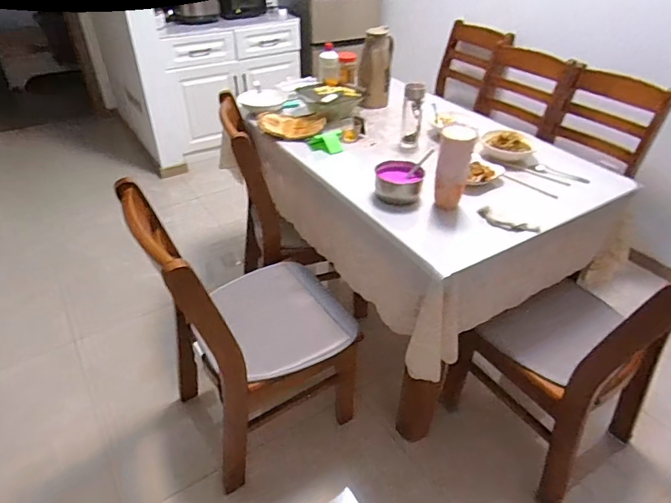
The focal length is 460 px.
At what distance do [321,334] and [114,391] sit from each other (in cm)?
84.8

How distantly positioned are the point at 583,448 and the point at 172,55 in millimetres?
2708

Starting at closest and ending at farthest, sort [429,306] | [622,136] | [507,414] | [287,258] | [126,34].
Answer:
[429,306]
[507,414]
[287,258]
[622,136]
[126,34]

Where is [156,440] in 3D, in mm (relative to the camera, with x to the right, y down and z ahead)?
(-560, 593, 1452)

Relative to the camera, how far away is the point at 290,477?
1470 mm

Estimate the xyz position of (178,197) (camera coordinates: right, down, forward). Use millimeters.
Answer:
(-902, -313, 2669)

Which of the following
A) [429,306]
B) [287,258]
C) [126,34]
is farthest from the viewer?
[126,34]

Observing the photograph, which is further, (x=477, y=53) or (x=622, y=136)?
(x=477, y=53)

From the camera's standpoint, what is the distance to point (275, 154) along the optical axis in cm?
162.8

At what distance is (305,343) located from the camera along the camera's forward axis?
1.374m

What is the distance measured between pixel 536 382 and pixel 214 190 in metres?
2.025

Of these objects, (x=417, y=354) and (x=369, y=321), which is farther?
(x=369, y=321)

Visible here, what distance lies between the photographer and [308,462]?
1517 mm

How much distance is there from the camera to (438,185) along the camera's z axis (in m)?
1.228

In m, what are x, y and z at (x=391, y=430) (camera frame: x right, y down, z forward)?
(0.197, 0.625, 1.620)

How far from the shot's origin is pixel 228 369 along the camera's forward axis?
1054 millimetres

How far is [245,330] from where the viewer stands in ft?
4.615

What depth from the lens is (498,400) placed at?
1.463 m

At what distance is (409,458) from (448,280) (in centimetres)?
83.4

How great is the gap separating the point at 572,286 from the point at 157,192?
2203 millimetres

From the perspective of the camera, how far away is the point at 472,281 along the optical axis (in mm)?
1117

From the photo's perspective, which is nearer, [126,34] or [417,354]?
[417,354]

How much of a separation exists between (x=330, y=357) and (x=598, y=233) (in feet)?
2.977
